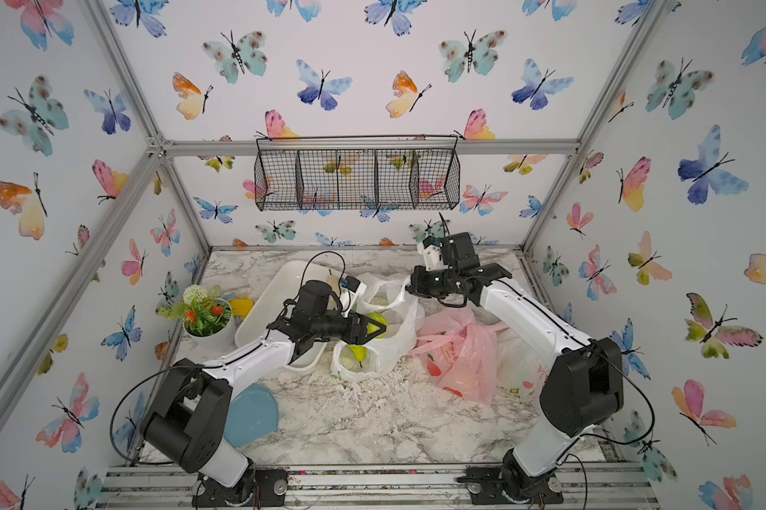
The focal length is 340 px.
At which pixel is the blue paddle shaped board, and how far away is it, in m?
(261, 411), 0.862 m
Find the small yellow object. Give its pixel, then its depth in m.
(240, 307), 1.102 m
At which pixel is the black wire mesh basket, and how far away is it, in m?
(283, 174), 0.998 m
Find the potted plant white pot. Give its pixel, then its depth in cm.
(203, 311), 85.6 cm
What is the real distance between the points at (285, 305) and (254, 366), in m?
0.19
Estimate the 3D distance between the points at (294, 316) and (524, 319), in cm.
42.4
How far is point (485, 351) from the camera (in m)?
0.83
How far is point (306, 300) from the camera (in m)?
0.68
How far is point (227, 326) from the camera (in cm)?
90.0
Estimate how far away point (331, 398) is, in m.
0.89
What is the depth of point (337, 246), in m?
1.27
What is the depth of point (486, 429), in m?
0.84
